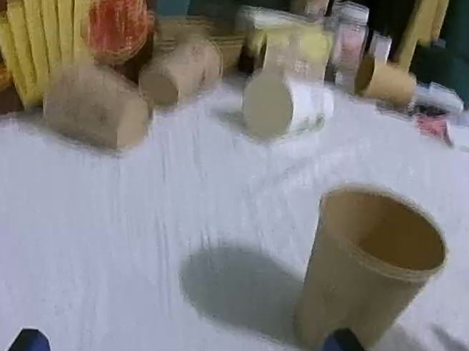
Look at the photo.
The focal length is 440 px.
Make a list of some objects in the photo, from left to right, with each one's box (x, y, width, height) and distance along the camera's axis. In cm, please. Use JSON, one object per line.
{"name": "beige paper cup", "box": [43, 62, 110, 88], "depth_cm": 36.9}
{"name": "beige paper cup", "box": [138, 39, 84, 69], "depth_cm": 44.6}
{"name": "white paper cup", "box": [242, 71, 92, 68], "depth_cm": 42.2}
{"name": "beige paper cup", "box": [294, 188, 152, 161], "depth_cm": 24.2}
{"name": "beige paper cup", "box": [354, 55, 62, 54], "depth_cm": 57.0}

